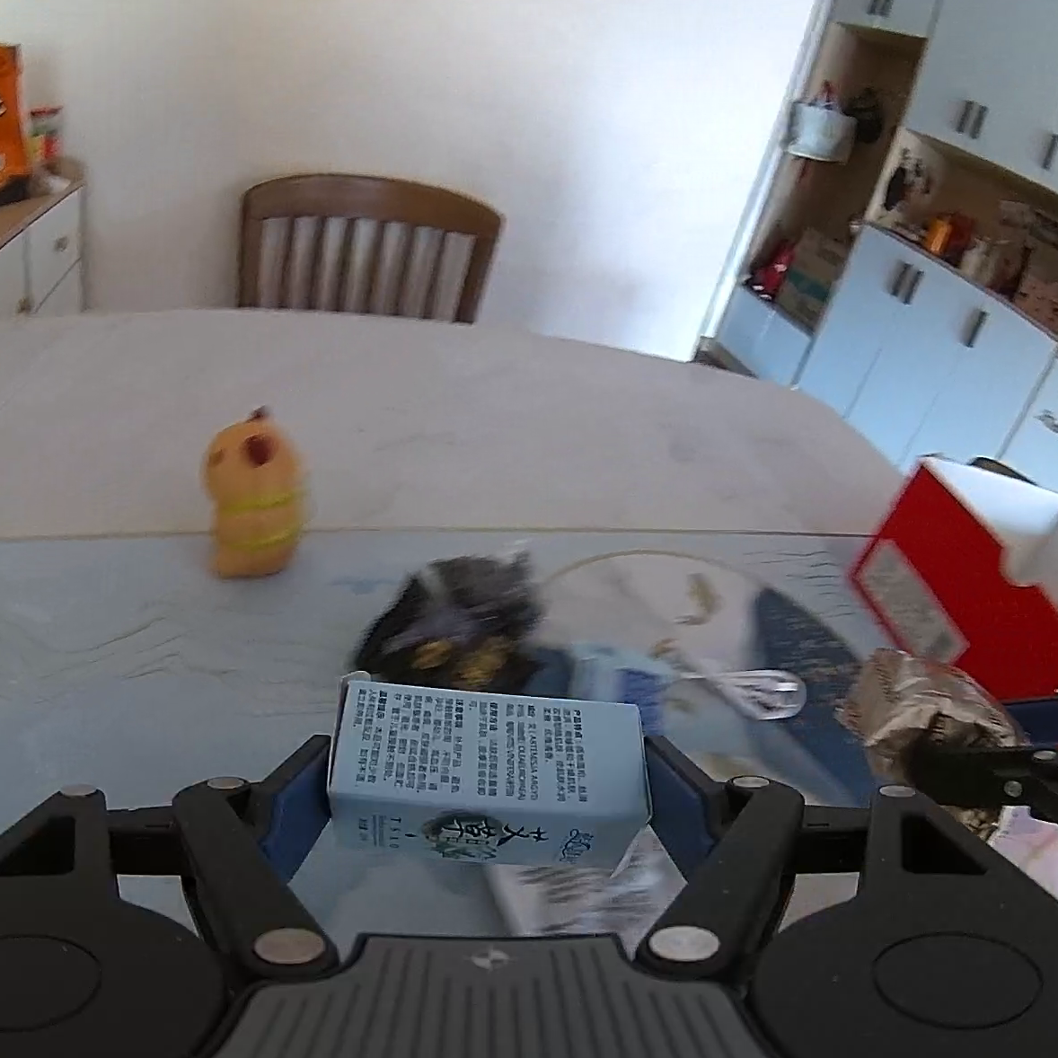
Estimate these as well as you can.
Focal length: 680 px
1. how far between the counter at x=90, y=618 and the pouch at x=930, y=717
338 mm.
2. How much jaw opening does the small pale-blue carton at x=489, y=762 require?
36 mm.
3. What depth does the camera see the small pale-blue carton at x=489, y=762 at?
129 mm.
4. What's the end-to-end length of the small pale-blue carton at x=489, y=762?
63 mm.
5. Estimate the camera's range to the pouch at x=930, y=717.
183 mm.
